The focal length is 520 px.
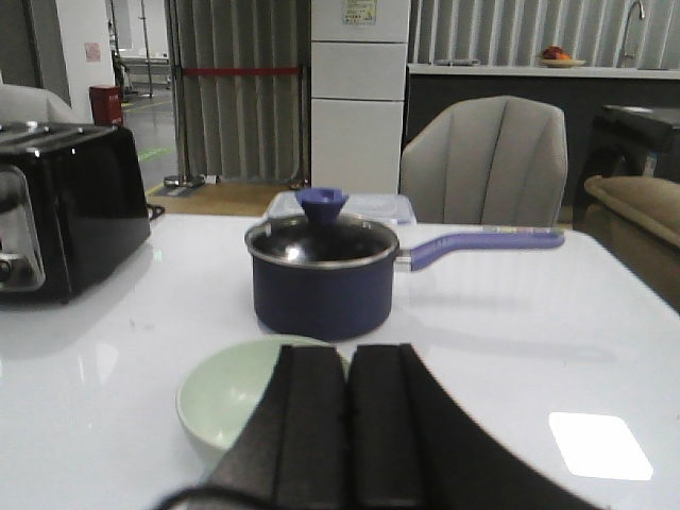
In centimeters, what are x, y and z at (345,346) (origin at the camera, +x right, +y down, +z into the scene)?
(1.0, 10.8, 54.3)

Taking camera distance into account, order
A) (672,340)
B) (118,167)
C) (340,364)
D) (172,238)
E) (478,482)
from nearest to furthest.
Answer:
(478,482)
(340,364)
(672,340)
(118,167)
(172,238)

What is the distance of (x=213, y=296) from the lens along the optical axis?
0.646 meters

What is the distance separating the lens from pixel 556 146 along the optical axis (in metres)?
1.415

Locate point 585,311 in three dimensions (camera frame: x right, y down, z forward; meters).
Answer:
(0.297, 0.082, 0.628)

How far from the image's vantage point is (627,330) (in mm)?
586

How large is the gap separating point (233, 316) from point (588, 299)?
43.7 centimetres

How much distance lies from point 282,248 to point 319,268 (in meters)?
0.063

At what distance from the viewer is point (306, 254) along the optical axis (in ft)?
1.768

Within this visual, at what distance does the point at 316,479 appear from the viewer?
75 millimetres

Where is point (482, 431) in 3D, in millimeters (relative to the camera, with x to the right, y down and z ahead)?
(24, 30, 85)

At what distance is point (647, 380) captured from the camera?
1.634ft

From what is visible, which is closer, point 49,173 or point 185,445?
point 185,445

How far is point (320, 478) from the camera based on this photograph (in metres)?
0.075

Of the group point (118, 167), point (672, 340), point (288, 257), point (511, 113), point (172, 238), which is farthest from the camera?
point (511, 113)

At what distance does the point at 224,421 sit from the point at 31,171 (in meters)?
0.339

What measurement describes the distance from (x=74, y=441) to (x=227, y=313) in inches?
8.84

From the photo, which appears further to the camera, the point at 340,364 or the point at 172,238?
the point at 172,238

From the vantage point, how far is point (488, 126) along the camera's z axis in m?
1.566

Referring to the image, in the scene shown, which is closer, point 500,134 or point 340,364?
point 340,364

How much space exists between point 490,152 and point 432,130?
0.601ft

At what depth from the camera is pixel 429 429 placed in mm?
85

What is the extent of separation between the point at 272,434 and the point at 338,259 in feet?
1.456
